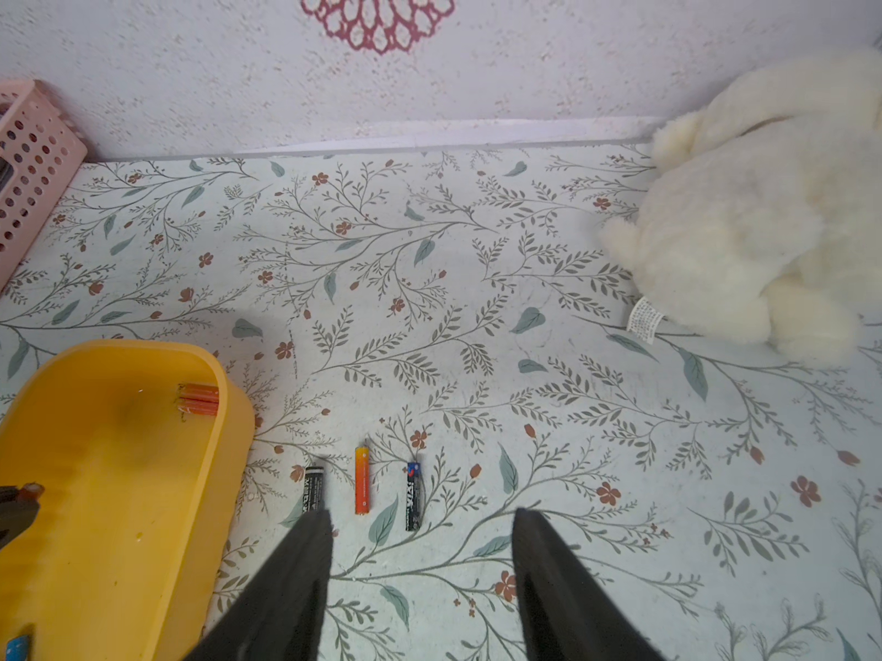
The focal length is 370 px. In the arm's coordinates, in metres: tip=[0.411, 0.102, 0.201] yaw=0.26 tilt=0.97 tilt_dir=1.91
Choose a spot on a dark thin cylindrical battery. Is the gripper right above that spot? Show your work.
Dark thin cylindrical battery: at (312, 473)
Where the gripper would land: (452, 539)
Gap right in the picture: about -0.102 m
Gap up in the picture: about 0.038 m
Picture right, in the arm's axes = (cos(yaw), sin(yaw)) = (cos(0.26), sin(0.26)) = (0.966, 0.257)
Picture up, in the arm's axes = (-sin(yaw), cos(yaw)) = (-0.257, 0.966)
Move = gap right * picture right + gap up * picture up = -0.102 * (0.966, 0.257) + 0.038 * (-0.257, 0.966) = (-0.108, 0.010) m
Goal = tip + move = (0.411, 0.102) + (-0.108, 0.010) = (0.303, 0.112) m
Length of the move = sqrt((-0.108)^2 + 0.010^2) = 0.108 m
Lined up (within 0.02 m)? 0.108 >= 0.02, so no
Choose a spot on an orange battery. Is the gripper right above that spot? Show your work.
Orange battery: at (360, 450)
Where the gripper would land: (452, 539)
Gap right in the picture: about -0.067 m
Gap up in the picture: about 0.055 m
Picture right, in the arm's axes = (cos(yaw), sin(yaw)) = (cos(0.26), sin(0.26)) = (0.966, 0.257)
Picture up, in the arm's axes = (-sin(yaw), cos(yaw)) = (-0.257, 0.966)
Move = gap right * picture right + gap up * picture up = -0.067 * (0.966, 0.257) + 0.055 * (-0.257, 0.966) = (-0.079, 0.036) m
Goal = tip + move = (0.411, 0.102) + (-0.079, 0.036) = (0.332, 0.138) m
Length of the move = sqrt((-0.079)^2 + 0.036^2) = 0.087 m
Lined up (within 0.02 m)? 0.087 >= 0.02, so no
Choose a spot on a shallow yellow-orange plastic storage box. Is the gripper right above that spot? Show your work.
Shallow yellow-orange plastic storage box: at (103, 579)
Where the gripper would land: (452, 539)
Gap right in the picture: about -0.254 m
Gap up in the picture: about -0.026 m
Picture right, in the arm's axes = (cos(yaw), sin(yaw)) = (cos(0.26), sin(0.26)) = (0.966, 0.257)
Picture up, in the arm's axes = (-sin(yaw), cos(yaw)) = (-0.257, 0.966)
Move = gap right * picture right + gap up * picture up = -0.254 * (0.966, 0.257) + (-0.026) * (-0.257, 0.966) = (-0.239, -0.090) m
Goal = tip + move = (0.411, 0.102) + (-0.239, -0.090) = (0.172, 0.012) m
Length of the move = sqrt((-0.239)^2 + (-0.090)^2) = 0.255 m
Lined up (within 0.02 m)? 0.255 >= 0.02, so no
